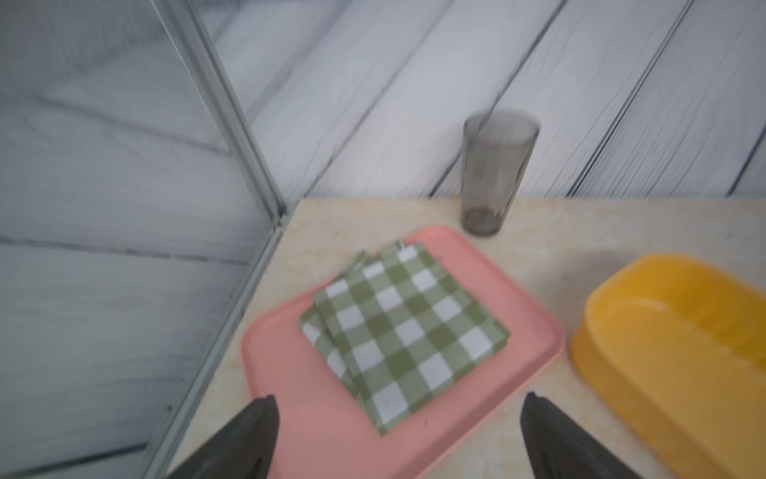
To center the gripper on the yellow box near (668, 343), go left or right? right
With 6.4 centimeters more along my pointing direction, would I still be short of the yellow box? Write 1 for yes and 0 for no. 1
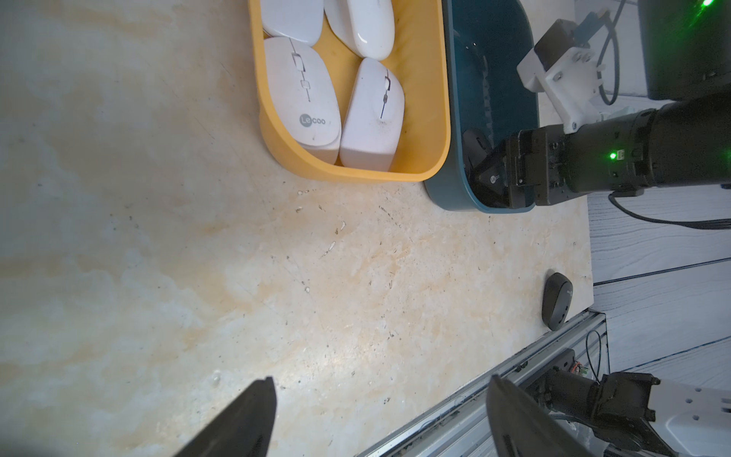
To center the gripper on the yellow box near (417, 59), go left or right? right
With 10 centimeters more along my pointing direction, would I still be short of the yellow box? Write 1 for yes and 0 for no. 1
